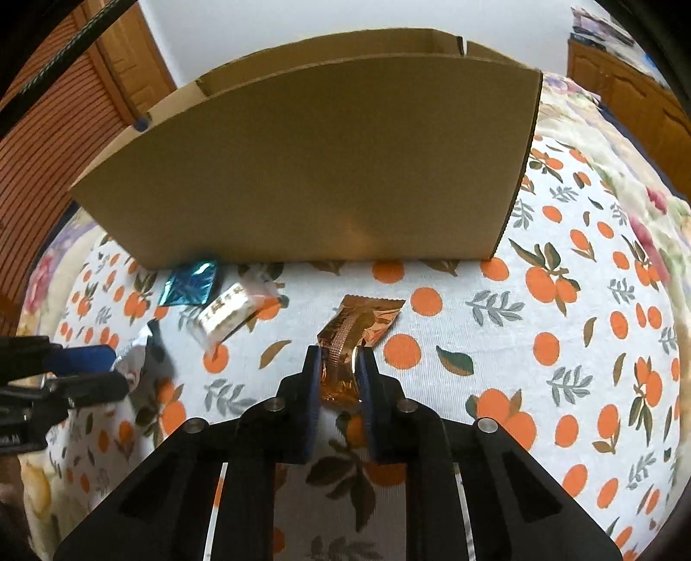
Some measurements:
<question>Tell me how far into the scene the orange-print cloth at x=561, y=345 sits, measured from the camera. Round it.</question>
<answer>approx. 12 centimetres</answer>
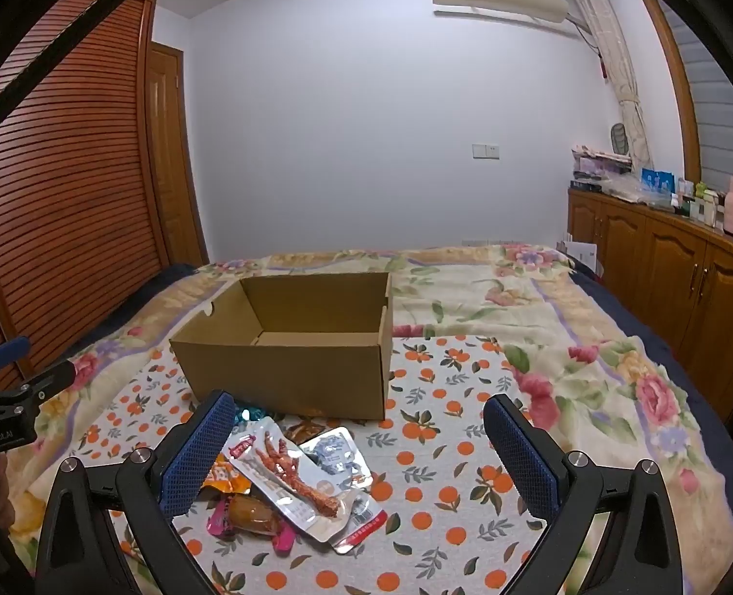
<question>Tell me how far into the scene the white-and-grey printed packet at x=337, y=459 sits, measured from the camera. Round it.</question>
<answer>approx. 31 centimetres</answer>
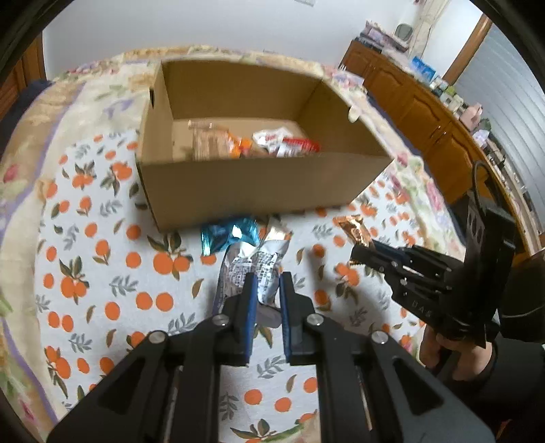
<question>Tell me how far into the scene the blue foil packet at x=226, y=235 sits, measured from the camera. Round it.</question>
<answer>approx. 25 centimetres</answer>
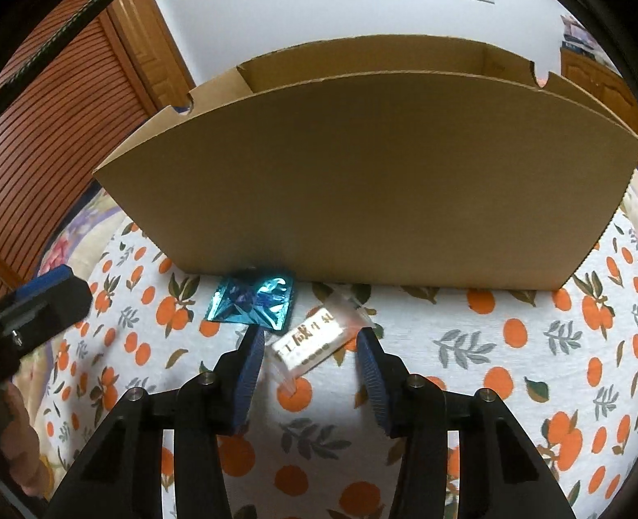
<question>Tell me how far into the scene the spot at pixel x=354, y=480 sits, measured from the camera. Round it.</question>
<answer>approx. 9 centimetres</answer>
